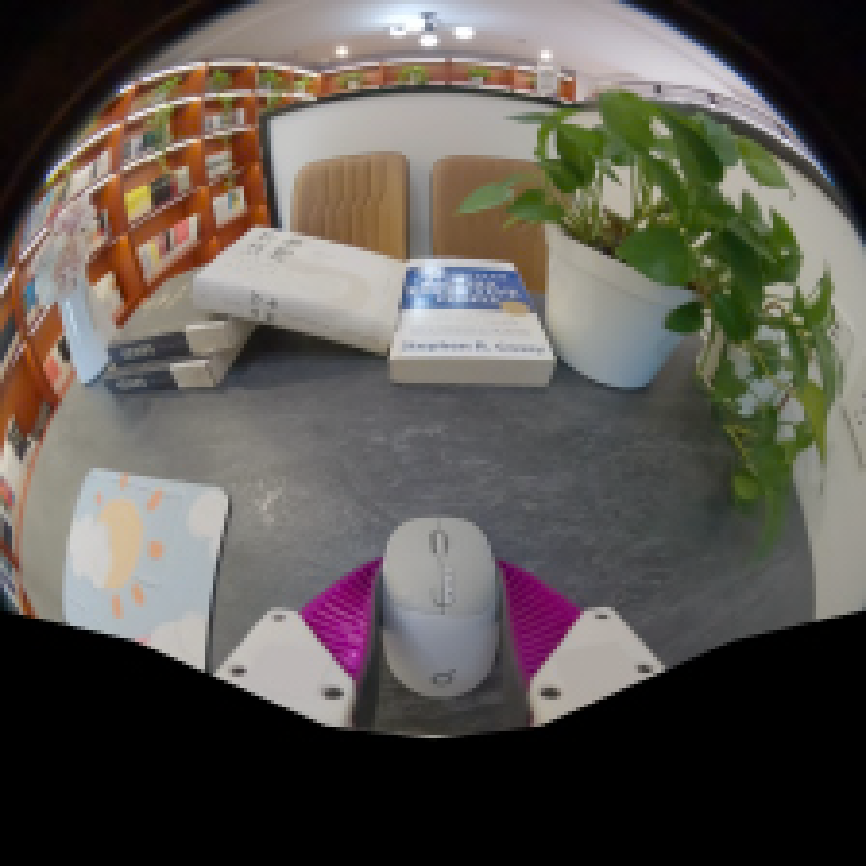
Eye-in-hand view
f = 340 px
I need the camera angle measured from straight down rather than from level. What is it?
39 deg
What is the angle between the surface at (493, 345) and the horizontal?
2 deg
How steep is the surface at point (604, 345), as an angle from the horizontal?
82 deg
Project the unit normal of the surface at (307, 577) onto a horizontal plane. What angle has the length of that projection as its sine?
0 deg
